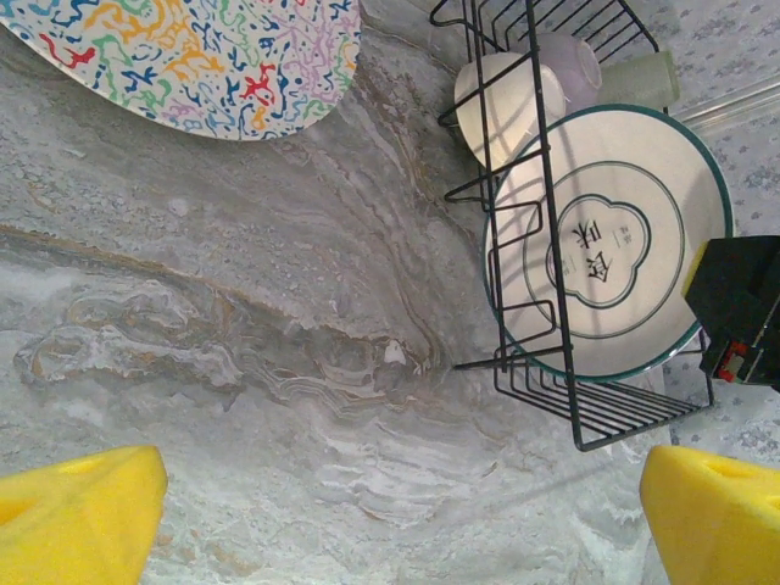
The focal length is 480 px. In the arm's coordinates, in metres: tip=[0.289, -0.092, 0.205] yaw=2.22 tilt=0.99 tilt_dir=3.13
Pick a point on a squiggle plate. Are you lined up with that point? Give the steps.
Squiggle plate: at (206, 49)
Where the gripper would land if lowered vertically: (129, 446)
Error right in the picture: about 0.003 m
Error up in the picture: about 0.221 m
Picture right, in the arm's axes = (cos(yaw), sin(yaw)) = (cos(2.22), sin(2.22)) = (-0.605, 0.797)
Picture up, in the arm's axes = (-sin(yaw), cos(yaw)) = (-0.797, -0.605)
Move = error right * picture right + error up * picture up = 0.003 * (-0.605, 0.797) + 0.221 * (-0.797, -0.605) = (-0.178, -0.131) m
New position = tip + move = (0.289, -0.092) + (-0.178, -0.131) = (0.111, -0.223) m
Length of the move = sqrt((-0.178)^2 + (-0.131)^2) = 0.221 m
Lined up (within 0.02 m)? 0.221 >= 0.02, so no
